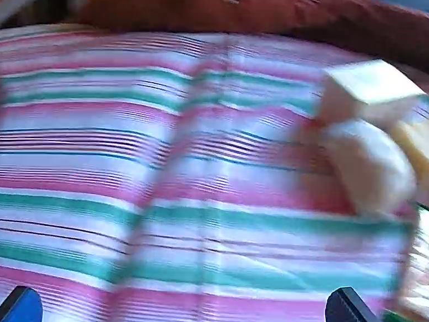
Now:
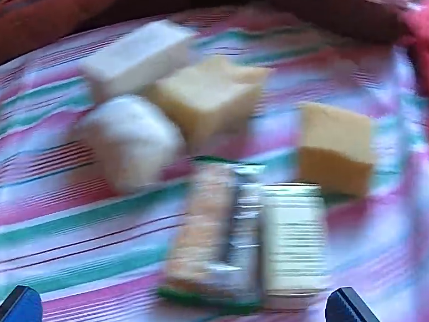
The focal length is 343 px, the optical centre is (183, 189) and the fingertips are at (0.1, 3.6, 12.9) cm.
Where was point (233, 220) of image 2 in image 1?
out of view
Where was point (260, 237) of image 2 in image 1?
out of view
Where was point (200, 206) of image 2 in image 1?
[426, 249]
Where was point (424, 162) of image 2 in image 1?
out of view
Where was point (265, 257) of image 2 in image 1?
out of view
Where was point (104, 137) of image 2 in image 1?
[362, 156]
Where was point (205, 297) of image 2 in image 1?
out of view
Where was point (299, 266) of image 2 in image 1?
out of view
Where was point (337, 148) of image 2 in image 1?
out of view
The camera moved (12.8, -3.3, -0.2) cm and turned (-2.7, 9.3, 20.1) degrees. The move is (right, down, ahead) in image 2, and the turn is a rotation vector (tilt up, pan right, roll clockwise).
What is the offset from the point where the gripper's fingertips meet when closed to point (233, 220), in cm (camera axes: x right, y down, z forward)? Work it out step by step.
In image 1: out of view, so can't triangulate
Estimated depth ≈ 20.7 cm
Right of the camera = (x - centre x) · depth / focal length = (233 - 183) · 20.7 / 343 = 3.0 cm
Down from the camera = (y - centre y) · depth / focal length = (220 - 189) · 20.7 / 343 = 1.9 cm
Offset = (right, down, depth) - fingertips = (3.0, 1.9, 20.7) - (0.1, 3.6, 12.9) = (2.9, -1.7, 7.8) cm
Between the fingers? no
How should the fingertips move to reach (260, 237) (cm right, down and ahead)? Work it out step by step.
In image 1: out of view, so can't triangulate
Estimated depth ≈ 19.3 cm
Right of the camera = (x - centre x) · depth / focal length = (260 - 183) · 19.3 / 343 = 4.3 cm
Down from the camera = (y - centre y) · depth / focal length = (237 - 189) · 19.3 / 343 = 2.7 cm
Offset = (right, down, depth) - fingertips = (4.3, 2.7, 19.3) - (0.1, 3.6, 12.9) = (4.2, -0.9, 6.4) cm
Between the fingers? no
